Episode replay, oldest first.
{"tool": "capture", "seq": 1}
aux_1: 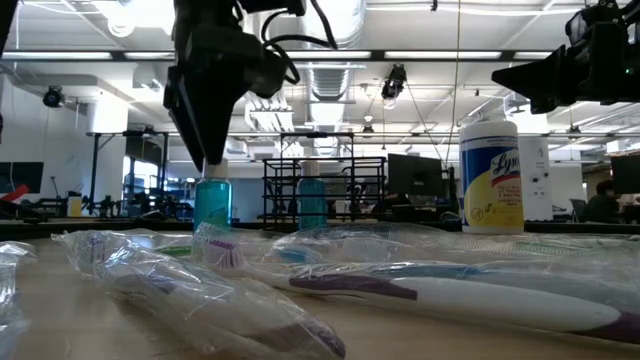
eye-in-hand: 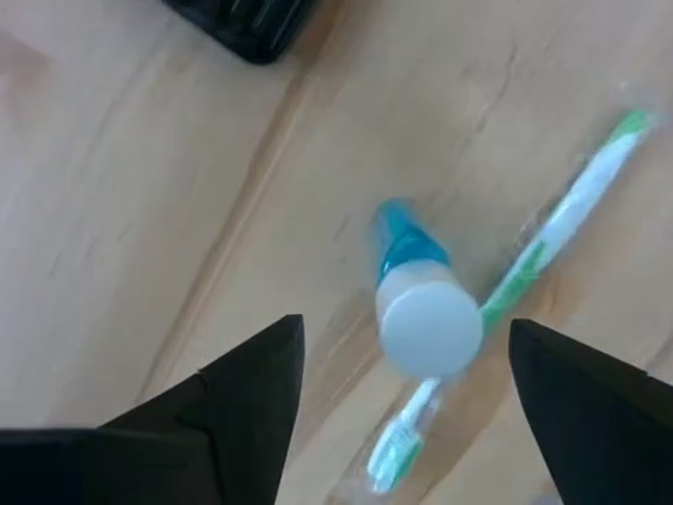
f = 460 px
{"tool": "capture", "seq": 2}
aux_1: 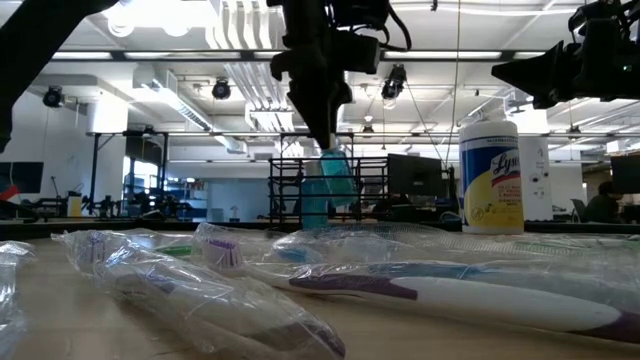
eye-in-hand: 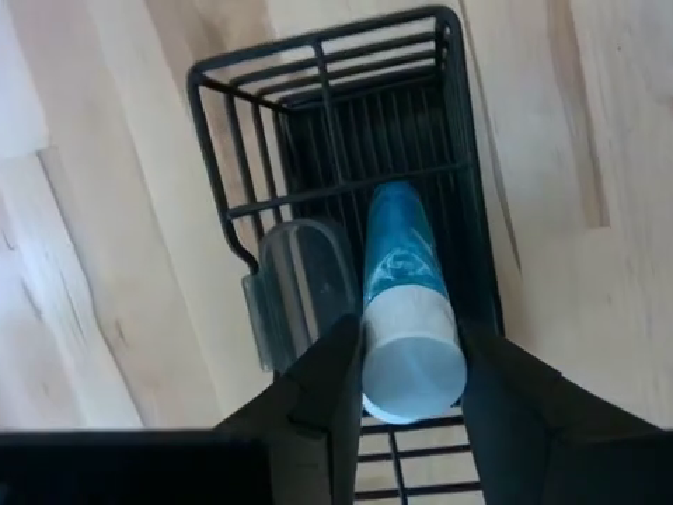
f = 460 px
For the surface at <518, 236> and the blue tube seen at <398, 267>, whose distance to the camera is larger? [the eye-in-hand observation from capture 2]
the surface at <518, 236>
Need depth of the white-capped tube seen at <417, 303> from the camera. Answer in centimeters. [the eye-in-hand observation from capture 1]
10 cm
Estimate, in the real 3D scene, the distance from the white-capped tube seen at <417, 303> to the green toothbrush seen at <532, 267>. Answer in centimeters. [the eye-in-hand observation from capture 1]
10 cm
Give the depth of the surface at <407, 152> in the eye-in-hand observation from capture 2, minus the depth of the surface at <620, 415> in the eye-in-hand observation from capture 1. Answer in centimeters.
15 cm
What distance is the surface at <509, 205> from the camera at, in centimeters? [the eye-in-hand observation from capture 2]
22 cm
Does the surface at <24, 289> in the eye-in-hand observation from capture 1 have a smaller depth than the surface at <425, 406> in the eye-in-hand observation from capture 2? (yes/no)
no
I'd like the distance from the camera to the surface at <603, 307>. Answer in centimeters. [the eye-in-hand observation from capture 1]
19 cm
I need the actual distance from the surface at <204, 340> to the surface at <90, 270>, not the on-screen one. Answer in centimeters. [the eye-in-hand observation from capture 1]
5 cm
